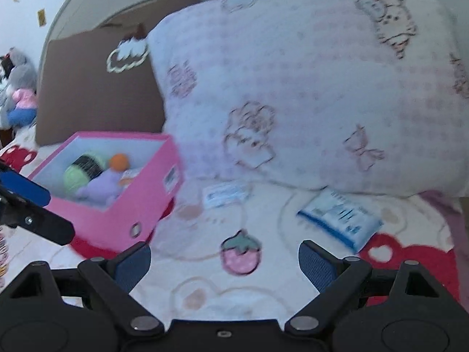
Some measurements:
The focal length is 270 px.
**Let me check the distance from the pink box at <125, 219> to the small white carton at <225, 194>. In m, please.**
0.180 m

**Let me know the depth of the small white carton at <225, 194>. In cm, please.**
47.9 cm

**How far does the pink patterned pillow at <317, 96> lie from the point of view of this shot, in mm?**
431 mm

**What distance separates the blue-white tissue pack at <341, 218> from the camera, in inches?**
15.6 in

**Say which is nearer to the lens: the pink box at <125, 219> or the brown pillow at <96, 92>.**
the pink box

